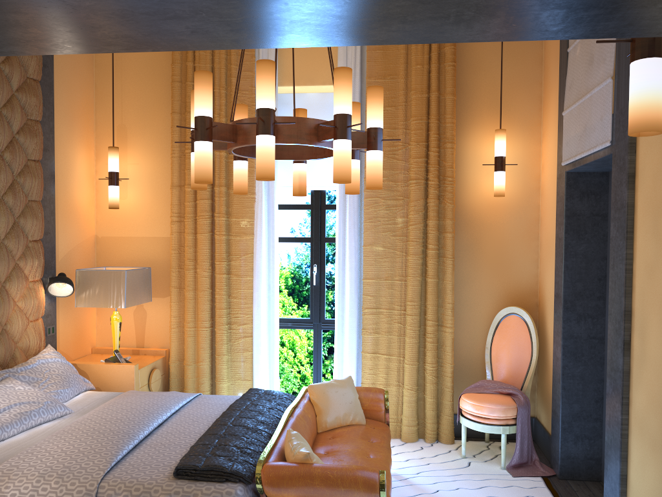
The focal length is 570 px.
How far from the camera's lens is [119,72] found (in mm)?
5129

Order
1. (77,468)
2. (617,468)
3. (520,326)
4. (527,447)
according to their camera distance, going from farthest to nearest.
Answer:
(520,326), (527,447), (617,468), (77,468)

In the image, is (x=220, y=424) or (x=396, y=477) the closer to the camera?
(x=220, y=424)

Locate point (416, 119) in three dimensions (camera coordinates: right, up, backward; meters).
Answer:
(0.69, 1.14, -4.64)

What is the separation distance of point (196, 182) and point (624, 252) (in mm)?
2185

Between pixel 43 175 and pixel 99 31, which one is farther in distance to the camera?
pixel 43 175

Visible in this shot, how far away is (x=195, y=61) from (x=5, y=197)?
1.90 m

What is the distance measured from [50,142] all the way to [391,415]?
11.5 ft

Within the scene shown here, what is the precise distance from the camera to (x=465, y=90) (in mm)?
4806

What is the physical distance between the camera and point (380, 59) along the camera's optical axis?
4723mm

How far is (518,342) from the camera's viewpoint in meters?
4.57

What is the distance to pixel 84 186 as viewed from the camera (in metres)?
5.01

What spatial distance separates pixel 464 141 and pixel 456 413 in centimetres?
231

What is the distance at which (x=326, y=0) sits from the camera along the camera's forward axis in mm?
1024

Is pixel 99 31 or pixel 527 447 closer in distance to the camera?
pixel 99 31

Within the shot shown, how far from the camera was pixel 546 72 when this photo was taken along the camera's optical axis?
464 cm

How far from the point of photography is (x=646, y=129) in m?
1.56

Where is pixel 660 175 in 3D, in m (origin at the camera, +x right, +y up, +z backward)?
(1.51, 0.39, -2.63)

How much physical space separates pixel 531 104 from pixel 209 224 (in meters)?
2.87

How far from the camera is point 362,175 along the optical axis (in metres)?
4.87

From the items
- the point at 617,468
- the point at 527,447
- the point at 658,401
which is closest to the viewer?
the point at 658,401

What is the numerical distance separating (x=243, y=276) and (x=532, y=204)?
251 cm

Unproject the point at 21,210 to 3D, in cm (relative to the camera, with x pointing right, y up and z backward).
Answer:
(-218, 35, -403)
